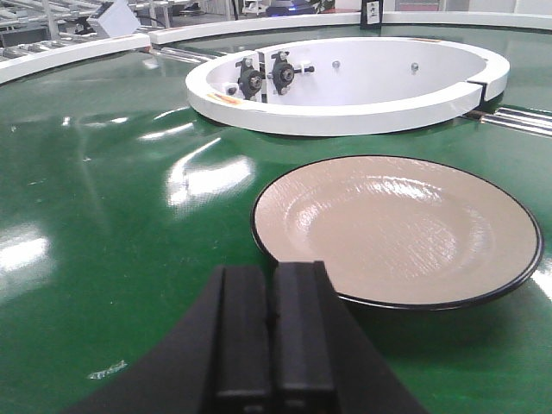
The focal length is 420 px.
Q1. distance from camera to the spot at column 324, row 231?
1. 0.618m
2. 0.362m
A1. 2

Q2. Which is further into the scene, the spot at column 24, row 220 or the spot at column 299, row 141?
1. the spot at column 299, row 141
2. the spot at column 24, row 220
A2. 1

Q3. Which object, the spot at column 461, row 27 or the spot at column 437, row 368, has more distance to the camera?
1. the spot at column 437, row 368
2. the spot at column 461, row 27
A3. 2

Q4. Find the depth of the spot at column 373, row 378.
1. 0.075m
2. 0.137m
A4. 1

